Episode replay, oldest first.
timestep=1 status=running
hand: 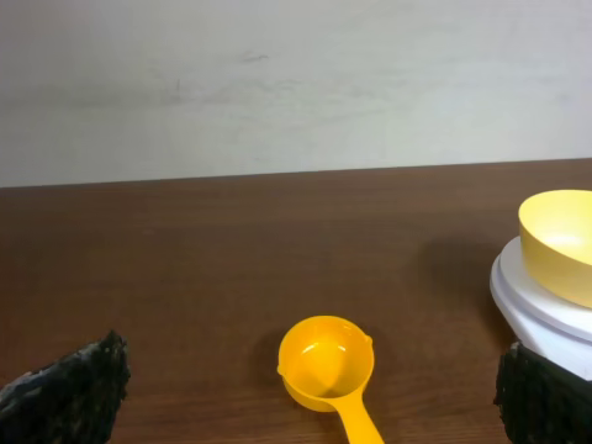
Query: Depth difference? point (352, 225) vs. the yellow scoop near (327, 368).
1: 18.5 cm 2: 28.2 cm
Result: 1: 18.5 cm
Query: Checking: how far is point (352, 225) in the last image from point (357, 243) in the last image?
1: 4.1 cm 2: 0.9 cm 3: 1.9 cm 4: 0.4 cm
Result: 1: 4.1 cm
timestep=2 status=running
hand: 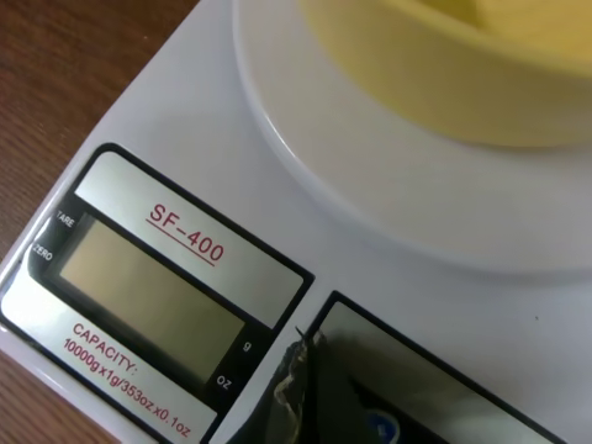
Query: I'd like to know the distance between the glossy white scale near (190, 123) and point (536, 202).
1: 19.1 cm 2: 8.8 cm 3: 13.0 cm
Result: 2: 8.8 cm
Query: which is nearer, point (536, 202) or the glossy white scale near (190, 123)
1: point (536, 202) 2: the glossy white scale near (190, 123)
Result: 1: point (536, 202)
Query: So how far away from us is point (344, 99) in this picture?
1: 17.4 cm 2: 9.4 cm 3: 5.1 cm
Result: 2: 9.4 cm
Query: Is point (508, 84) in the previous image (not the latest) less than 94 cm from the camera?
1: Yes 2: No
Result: 1: Yes
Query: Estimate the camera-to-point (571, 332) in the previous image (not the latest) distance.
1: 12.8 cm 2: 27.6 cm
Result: 2: 27.6 cm
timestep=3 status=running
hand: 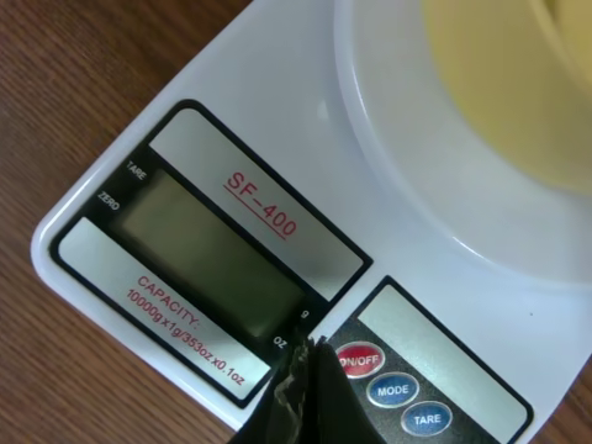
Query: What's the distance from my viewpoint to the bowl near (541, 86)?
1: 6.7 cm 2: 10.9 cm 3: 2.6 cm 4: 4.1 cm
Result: 1: 6.7 cm
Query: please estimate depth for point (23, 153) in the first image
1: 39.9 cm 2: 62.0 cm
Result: 2: 62.0 cm
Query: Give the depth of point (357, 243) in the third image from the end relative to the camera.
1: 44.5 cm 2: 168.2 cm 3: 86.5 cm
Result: 1: 44.5 cm
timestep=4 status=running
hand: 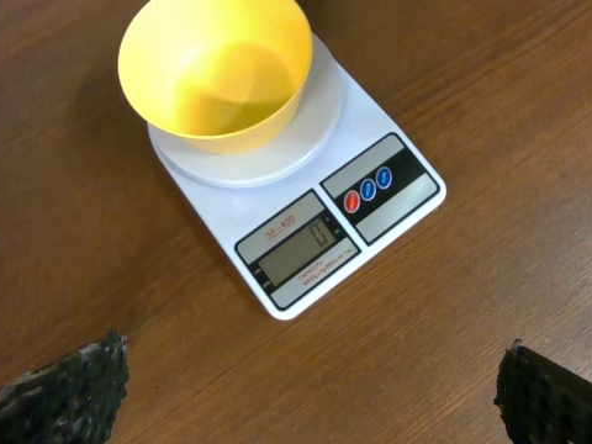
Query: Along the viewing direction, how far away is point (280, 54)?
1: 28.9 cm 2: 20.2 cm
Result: 1: 28.9 cm
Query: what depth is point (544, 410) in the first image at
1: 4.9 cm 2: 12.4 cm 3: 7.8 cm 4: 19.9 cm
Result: 3: 7.8 cm
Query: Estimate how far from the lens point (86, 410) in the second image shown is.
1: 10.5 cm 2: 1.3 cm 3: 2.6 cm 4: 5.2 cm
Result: 1: 10.5 cm
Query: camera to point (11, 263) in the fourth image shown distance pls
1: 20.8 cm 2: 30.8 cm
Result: 2: 30.8 cm
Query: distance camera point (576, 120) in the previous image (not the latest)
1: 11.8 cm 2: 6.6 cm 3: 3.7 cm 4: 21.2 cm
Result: 2: 6.6 cm
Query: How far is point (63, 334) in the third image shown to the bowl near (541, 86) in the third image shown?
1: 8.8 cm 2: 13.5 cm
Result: 2: 13.5 cm
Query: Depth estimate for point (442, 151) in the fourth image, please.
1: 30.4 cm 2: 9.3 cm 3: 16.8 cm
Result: 1: 30.4 cm
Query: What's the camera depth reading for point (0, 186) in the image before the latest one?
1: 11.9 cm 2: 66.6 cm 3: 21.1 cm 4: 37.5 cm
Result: 1: 11.9 cm
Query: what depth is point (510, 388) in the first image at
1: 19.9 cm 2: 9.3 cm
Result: 2: 9.3 cm
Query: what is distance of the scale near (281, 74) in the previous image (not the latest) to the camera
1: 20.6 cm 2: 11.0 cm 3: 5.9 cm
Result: 2: 11.0 cm
